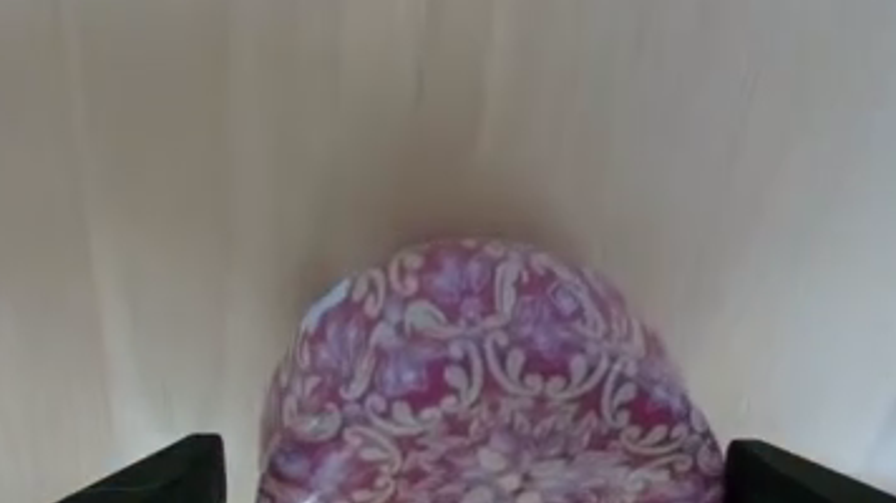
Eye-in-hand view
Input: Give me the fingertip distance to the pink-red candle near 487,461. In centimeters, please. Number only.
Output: 1.8
